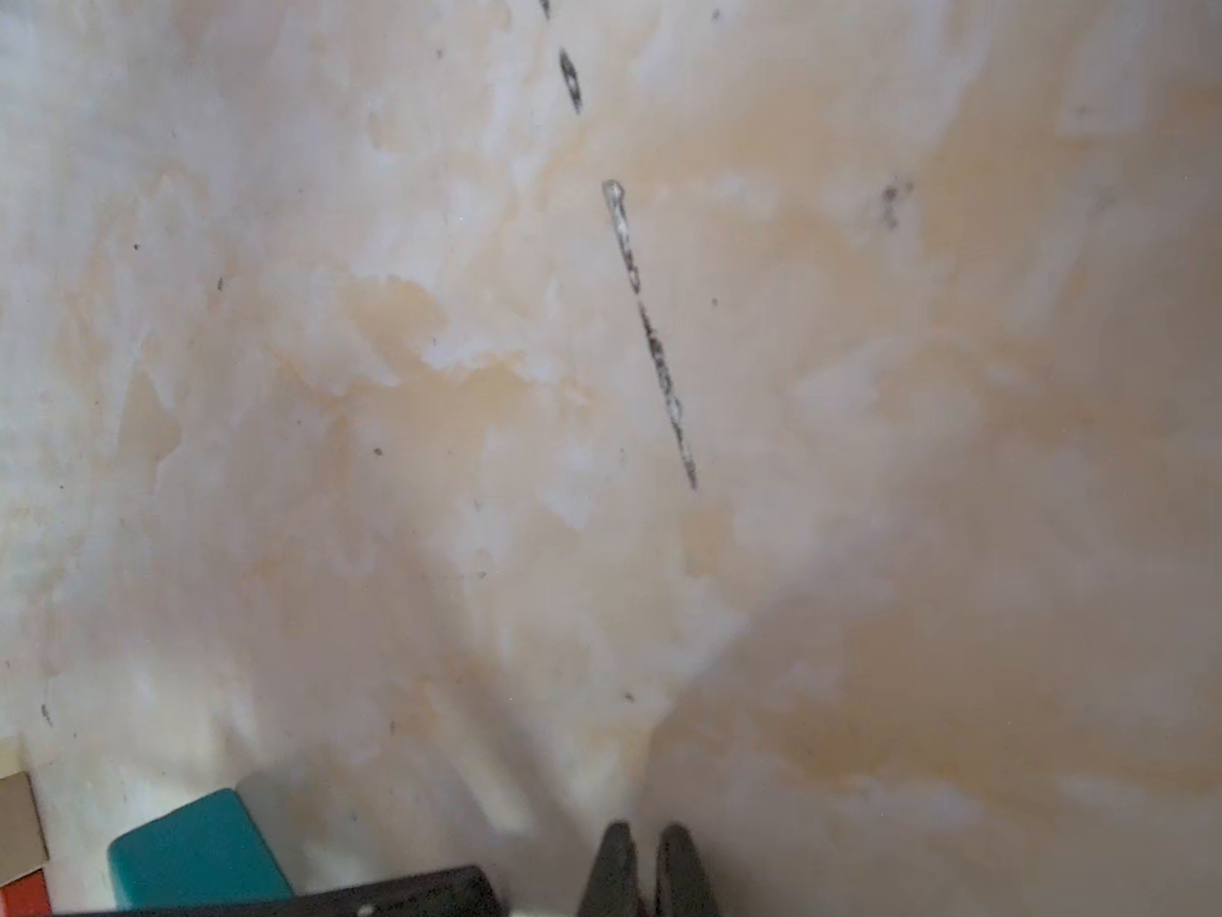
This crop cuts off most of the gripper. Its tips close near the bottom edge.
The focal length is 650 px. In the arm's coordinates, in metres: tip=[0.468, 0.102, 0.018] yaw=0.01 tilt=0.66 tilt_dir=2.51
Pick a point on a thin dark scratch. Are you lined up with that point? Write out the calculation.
Thin dark scratch: at (615, 188)
Where the gripper would land if it went straight down: (652, 850)
Offset right in the picture ~ -0.006 m
Offset up in the picture ~ 0.092 m
Picture right, in the arm's axes = (cos(yaw), sin(yaw)) = (cos(0.01), sin(0.01)) = (1.000, 0.010)
Picture up, in the arm's axes = (-sin(yaw), cos(yaw)) = (-0.010, 1.000)
Move = offset right * picture right + offset up * picture up = -0.006 * (1.000, 0.010) + 0.092 * (-0.010, 1.000) = (-0.007, 0.092) m
Target = tip + move = (0.468, 0.102) + (-0.007, 0.092) = (0.461, 0.194) m
Distance to move = sqrt((-0.007)**2 + 0.092**2) = 0.092 m
Lined up (within 0.02 m)? 0.092 >= 0.02, so no
